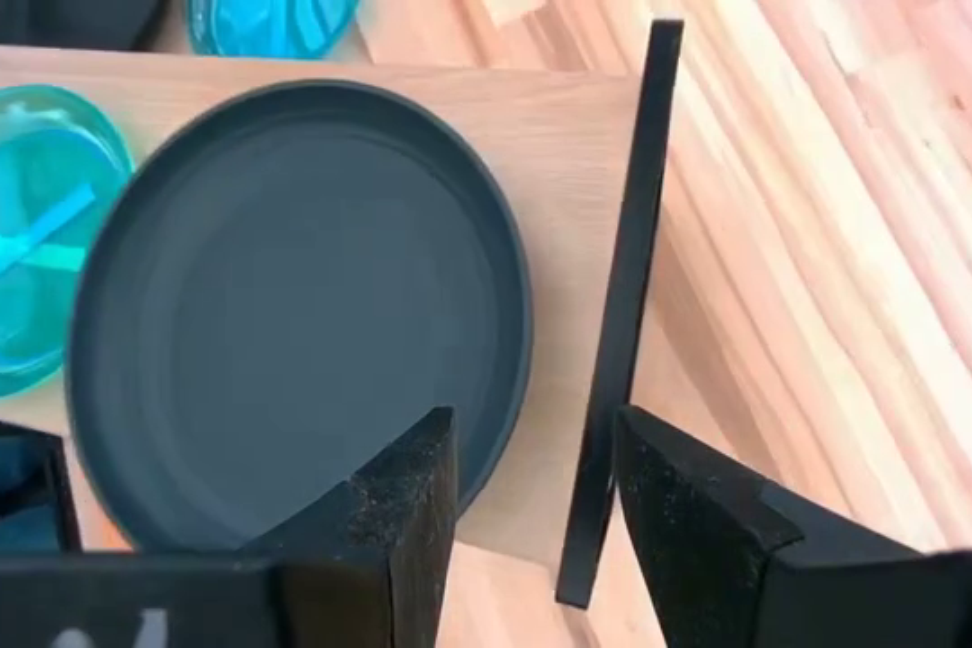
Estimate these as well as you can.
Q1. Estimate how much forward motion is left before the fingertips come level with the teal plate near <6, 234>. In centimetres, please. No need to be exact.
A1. 20 cm.

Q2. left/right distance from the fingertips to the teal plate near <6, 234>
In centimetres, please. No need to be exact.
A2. 26 cm to the left.

